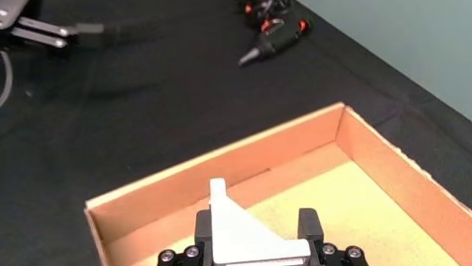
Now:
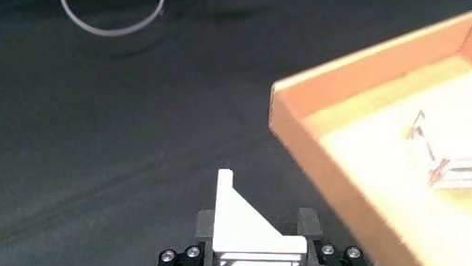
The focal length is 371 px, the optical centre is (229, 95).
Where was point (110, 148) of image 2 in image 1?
out of view
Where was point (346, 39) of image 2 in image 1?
[221, 125]
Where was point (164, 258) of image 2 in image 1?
on the gripper
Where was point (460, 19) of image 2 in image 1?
[325, 111]
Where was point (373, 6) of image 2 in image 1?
[262, 84]
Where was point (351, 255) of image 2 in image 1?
on the gripper
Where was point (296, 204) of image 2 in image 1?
out of view
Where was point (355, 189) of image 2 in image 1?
out of view
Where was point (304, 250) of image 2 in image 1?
on the gripper
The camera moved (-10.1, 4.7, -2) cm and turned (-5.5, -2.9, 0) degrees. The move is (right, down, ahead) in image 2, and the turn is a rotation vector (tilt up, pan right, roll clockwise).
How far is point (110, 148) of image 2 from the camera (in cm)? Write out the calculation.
Match in image 1: out of view, so can't triangulate
Estimated depth ≈ 25.7 cm
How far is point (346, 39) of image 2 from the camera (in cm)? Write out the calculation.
Match in image 1: (221, 125)
Lens distortion: small
With the camera's turn undone = (221, 125) rotated by (5.5, 2.9, 0) degrees = (240, 89)
Parallax in x = 240 − 346 = -106 px
Pixels from centre = 240 − 229 = 11 px
Depth = (focal length × move right − pixels from centre × move ahead) / parallax = (371 × (-10.1) − 11 × (-2)) / (-106) = (-3747.1 − (-22)) / (-106) = -3725.1 / (-106) = 35.1 cm
